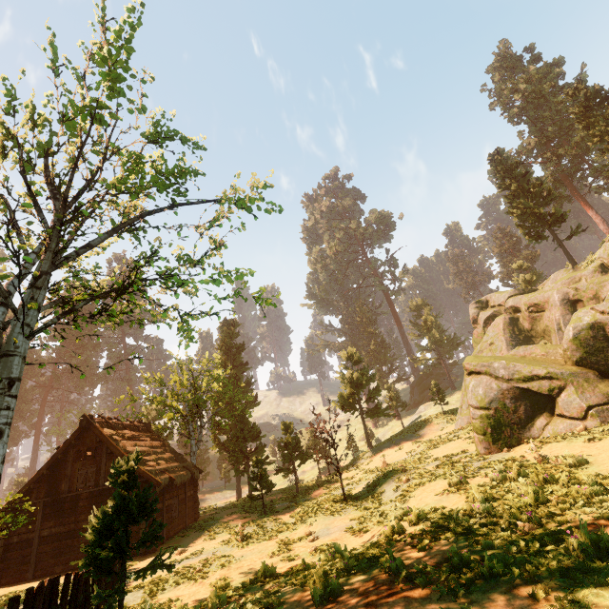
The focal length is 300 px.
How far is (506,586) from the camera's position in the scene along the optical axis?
16.1ft

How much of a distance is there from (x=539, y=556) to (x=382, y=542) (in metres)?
4.58

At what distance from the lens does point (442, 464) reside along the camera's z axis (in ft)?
53.3

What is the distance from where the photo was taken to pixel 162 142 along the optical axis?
11.5m

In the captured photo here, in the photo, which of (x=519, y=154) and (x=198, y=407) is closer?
(x=198, y=407)

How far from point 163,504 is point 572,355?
24.7 m

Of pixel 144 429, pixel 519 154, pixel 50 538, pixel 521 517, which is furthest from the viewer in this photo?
pixel 519 154

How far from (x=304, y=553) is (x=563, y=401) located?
1331 centimetres

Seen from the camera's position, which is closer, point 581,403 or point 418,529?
point 418,529

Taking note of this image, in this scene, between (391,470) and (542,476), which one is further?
(391,470)

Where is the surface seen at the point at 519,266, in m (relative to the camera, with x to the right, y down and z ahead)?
(30.19, -5.29, 42.84)

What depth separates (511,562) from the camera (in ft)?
18.2

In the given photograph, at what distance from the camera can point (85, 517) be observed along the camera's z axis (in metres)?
17.3

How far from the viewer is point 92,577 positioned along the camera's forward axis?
6586 millimetres

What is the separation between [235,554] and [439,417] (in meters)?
24.9

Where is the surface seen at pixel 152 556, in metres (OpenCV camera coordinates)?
(-7.98, 13.24, 16.02)

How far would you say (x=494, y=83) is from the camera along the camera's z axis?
177 feet

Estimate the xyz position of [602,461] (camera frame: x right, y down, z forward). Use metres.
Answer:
(9.57, 5.05, 9.77)

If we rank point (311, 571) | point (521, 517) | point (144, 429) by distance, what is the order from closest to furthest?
point (521, 517) → point (311, 571) → point (144, 429)

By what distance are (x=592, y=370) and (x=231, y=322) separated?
40.8m

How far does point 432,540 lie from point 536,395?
38.5 feet

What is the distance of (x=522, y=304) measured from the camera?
89.9ft

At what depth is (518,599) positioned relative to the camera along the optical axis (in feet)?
14.9
